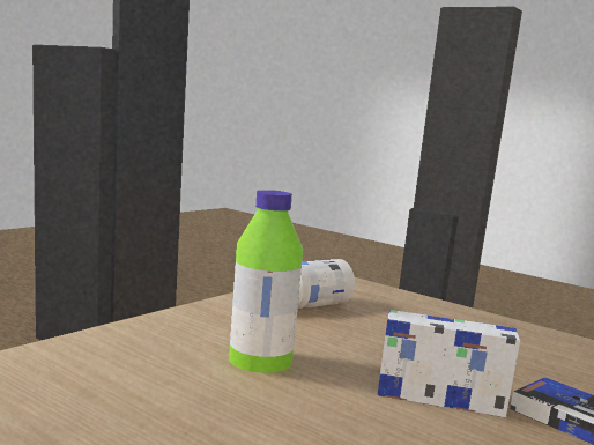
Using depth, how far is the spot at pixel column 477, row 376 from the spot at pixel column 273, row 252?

19.1 centimetres.

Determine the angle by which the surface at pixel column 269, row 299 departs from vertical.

0 deg.

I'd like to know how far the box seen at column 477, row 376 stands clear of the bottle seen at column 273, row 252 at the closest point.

8.0 centimetres.

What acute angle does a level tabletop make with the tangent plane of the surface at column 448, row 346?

90 deg.

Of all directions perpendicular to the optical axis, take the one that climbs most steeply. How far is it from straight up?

10 deg.

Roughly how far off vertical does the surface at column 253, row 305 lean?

0 deg.

